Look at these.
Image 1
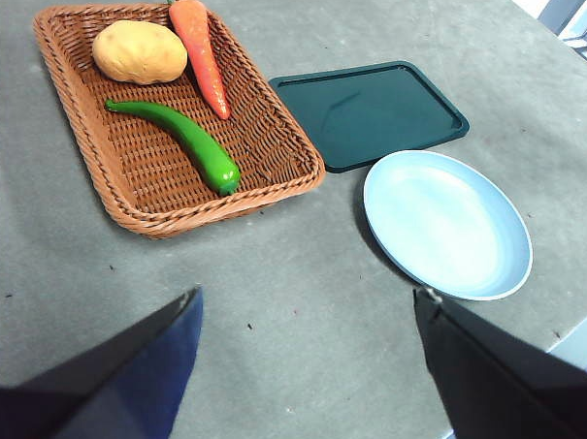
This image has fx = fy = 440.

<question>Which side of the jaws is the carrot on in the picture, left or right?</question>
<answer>left</answer>
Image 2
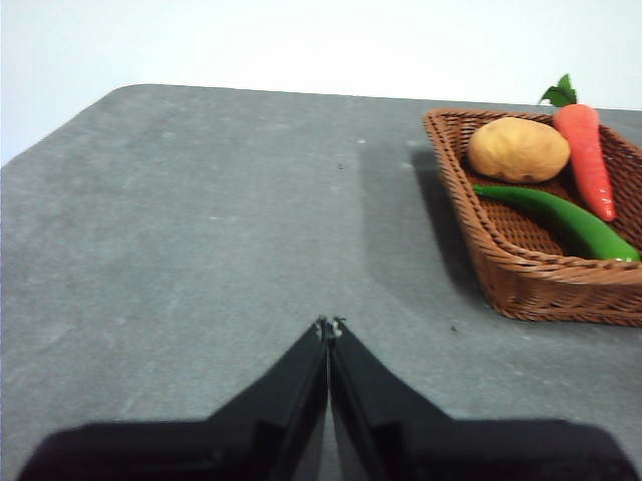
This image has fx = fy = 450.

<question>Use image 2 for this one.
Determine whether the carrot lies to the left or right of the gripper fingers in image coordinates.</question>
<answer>right</answer>
